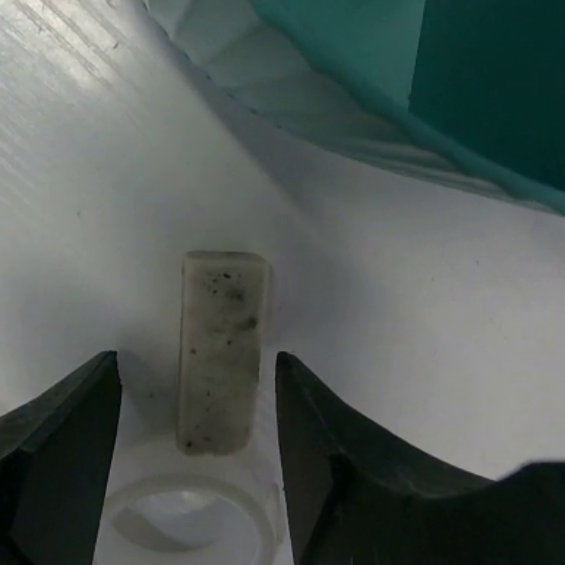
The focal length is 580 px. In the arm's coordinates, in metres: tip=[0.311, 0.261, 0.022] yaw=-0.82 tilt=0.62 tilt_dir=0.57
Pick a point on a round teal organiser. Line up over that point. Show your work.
Round teal organiser: pixel (505, 72)
Spot straight below the gripper: (195, 368)
Error right in the image ≈ 0.042 m
Error up in the image ≈ 0.067 m
Image right, in the arm's axes = (cos(yaw), sin(yaw)) = (cos(-0.82), sin(-0.82)) = (0.682, -0.731)
Image up, in the arm's axes = (-sin(yaw), cos(yaw)) = (0.731, 0.682)
Move = error right × image right + error up × image up = 0.042 × (0.682, -0.731) + 0.067 × (0.731, 0.682) = (0.078, 0.015) m
Goal = tip + move = (0.311, 0.261) + (0.078, 0.015) = (0.389, 0.276) m
Length of the move = √(0.078² + 0.015²) = 0.079 m
Lined up already (within 0.02 m)? 0.079 ≥ 0.02, so no
